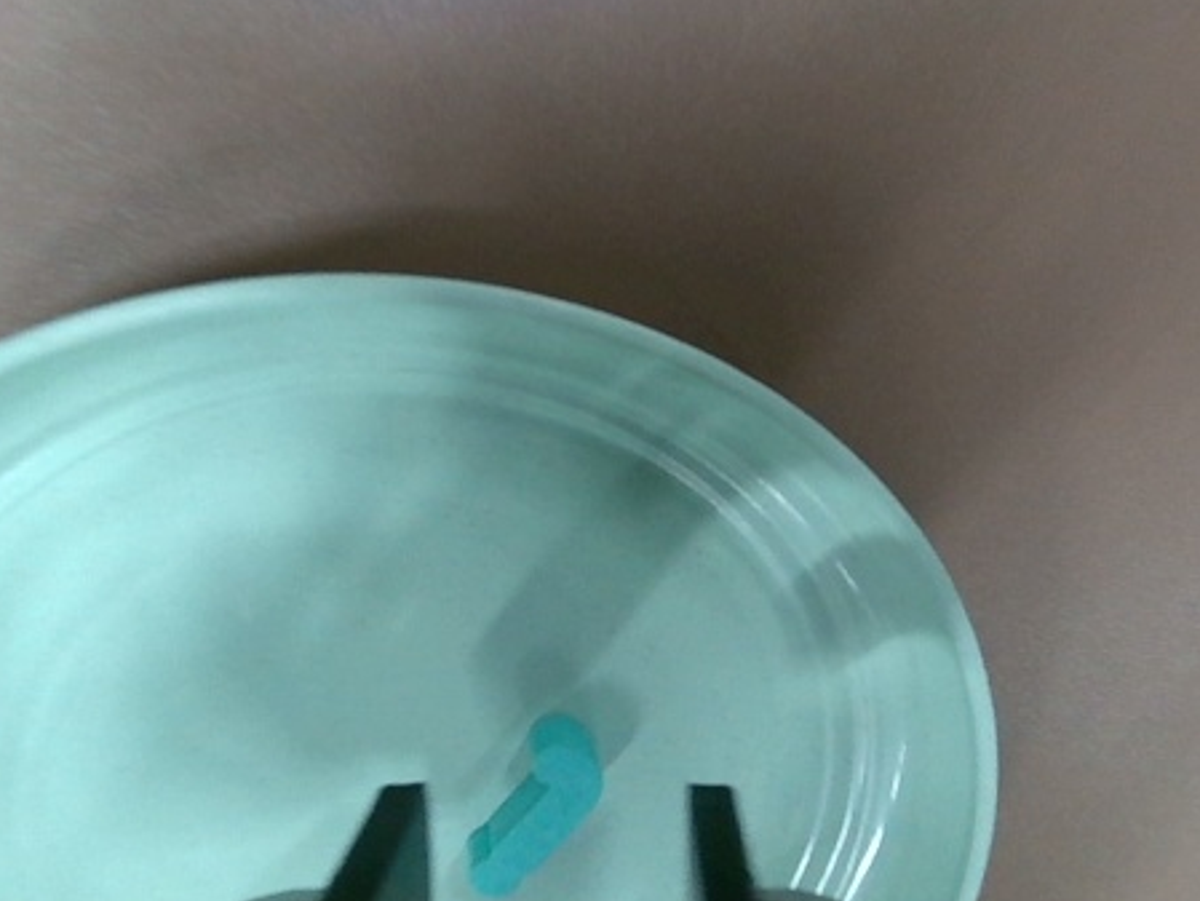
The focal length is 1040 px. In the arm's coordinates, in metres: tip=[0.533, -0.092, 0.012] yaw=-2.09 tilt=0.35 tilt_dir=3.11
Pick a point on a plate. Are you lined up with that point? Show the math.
Plate: pixel (193, 565)
Where the gripper would land: (551, 816)
Offset right in the picture ~ -0.051 m
Offset up in the picture ~ 0.048 m
Picture right, in the arm's axes = (cos(yaw), sin(yaw)) = (cos(-2.09), sin(-2.09)) = (-0.496, -0.868)
Picture up, in the arm's axes = (-sin(yaw), cos(yaw)) = (0.868, -0.496)
Move = offset right * picture right + offset up * picture up = -0.051 * (-0.496, -0.868) + 0.048 * (0.868, -0.496) = (0.067, 0.020) m
Target = tip + move = (0.533, -0.092) + (0.067, 0.020) = (0.600, -0.072) m
Length of the move = sqrt(0.067**2 + 0.020**2) = 0.070 m
Lined up (within 0.02 m)? 0.070 >= 0.02, so no
